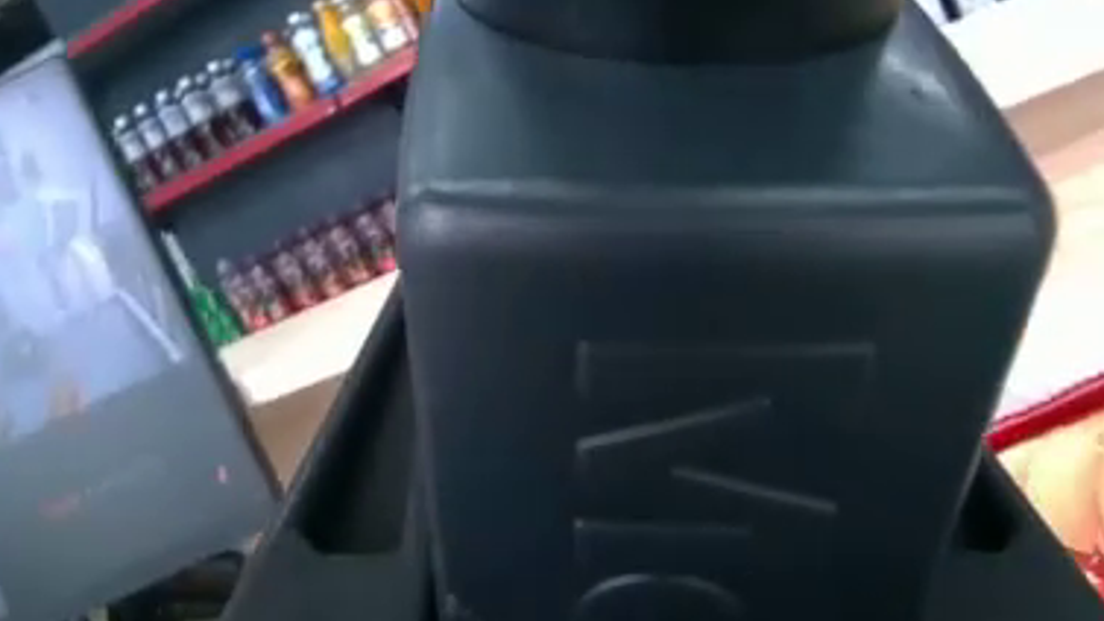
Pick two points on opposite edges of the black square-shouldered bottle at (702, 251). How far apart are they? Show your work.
Real size ≈ 3.3 cm
Edges: (402, 251), (1049, 251)
Size in the image = 1049 - 402 = 647 px
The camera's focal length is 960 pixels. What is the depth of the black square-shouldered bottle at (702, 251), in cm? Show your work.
Depth = focal length × real size / size in the image = 960 × 3.3 / 647 = 4.9 cm
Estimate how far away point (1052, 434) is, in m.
0.21
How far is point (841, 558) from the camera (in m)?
0.06
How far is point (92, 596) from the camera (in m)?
0.51
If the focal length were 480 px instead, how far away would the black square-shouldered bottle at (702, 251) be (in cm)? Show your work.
Depth = focal length × real size / size in the image = 480 × 3.3 / 647 = 2.4 cm
